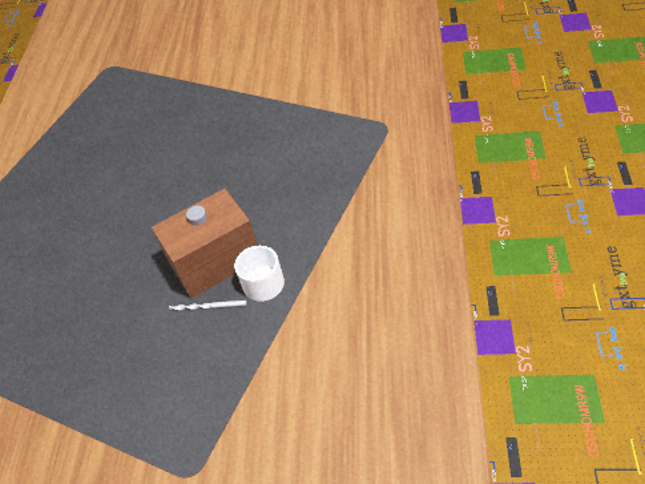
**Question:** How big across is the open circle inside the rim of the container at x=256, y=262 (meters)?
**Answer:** ~0.03 metres

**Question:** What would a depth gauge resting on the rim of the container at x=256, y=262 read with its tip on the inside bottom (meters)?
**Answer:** ~0.03 metres

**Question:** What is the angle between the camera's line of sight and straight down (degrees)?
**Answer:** ~39°

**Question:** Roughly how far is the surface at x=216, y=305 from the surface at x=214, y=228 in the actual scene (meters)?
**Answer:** ~0.07 metres

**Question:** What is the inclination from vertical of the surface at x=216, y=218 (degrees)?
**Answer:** ~90°

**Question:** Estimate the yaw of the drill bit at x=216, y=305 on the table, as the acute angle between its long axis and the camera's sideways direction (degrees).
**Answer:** ~0°

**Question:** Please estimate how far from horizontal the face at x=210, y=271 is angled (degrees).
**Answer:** ~90°

